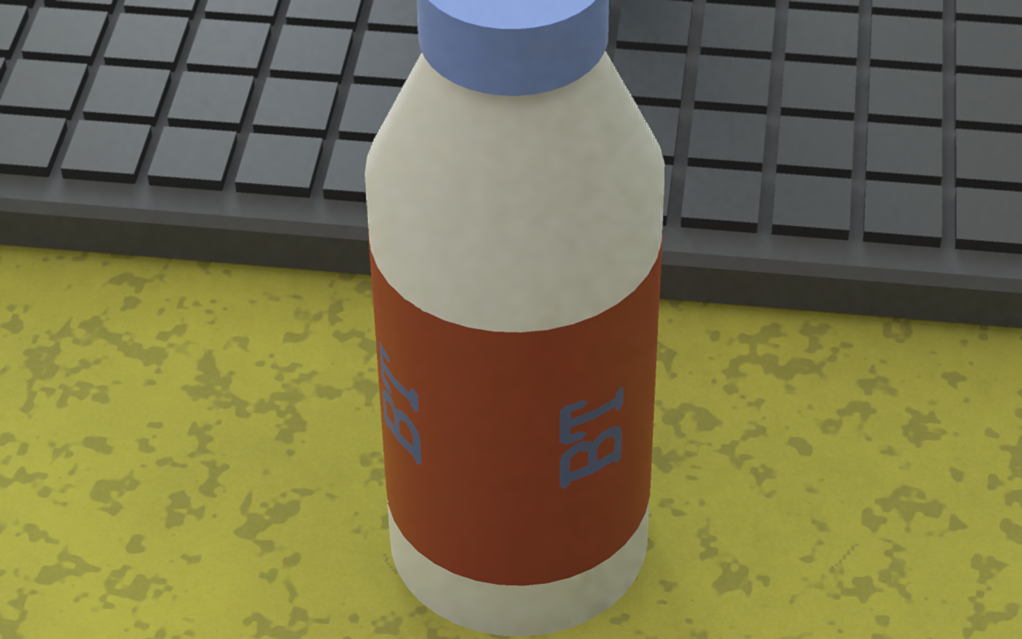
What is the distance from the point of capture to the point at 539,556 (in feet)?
1.442

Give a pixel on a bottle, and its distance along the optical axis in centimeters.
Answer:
(516, 315), 39.6 centimeters

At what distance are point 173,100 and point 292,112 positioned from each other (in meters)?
0.027

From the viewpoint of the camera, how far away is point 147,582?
466 mm

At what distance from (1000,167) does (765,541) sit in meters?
0.106

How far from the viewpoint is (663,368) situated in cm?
50.4

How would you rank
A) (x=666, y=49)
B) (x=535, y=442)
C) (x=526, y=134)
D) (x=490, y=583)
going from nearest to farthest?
(x=526, y=134), (x=535, y=442), (x=490, y=583), (x=666, y=49)

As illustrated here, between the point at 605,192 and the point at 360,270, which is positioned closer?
the point at 605,192

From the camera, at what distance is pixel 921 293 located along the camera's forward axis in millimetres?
505

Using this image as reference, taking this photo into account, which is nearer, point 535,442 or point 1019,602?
point 535,442

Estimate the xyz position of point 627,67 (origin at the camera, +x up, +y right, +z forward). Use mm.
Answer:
(56, 26, 547)

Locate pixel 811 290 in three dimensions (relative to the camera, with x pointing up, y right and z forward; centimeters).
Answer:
(0.6, 6.2, 50.9)

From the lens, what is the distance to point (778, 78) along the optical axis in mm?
548

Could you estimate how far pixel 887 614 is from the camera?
0.459 m

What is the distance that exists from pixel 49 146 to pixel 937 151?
0.627ft

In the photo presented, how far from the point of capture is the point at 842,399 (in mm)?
498

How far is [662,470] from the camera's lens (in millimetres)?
484

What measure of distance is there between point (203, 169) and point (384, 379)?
0.368 ft
